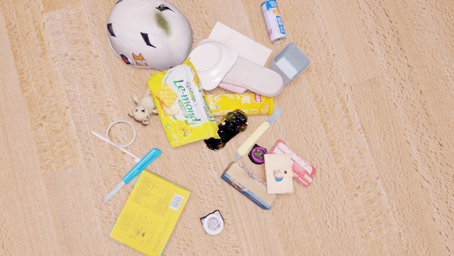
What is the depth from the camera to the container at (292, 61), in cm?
102.0
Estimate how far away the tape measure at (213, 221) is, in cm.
97.9
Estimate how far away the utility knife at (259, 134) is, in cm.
103.3
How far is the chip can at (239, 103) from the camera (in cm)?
101.3
